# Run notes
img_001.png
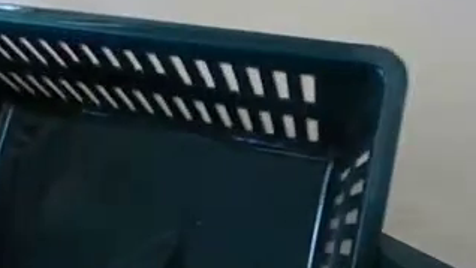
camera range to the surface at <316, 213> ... 15 centimeters
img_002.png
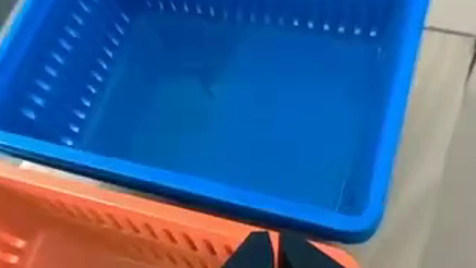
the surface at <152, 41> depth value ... 36 centimeters
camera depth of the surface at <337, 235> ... 19 centimeters
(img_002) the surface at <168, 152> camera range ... 31 centimeters
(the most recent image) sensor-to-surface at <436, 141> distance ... 28 centimeters
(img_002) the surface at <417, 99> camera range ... 29 centimeters
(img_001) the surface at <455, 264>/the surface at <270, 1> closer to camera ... the surface at <455, 264>
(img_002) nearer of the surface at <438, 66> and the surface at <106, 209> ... the surface at <106, 209>
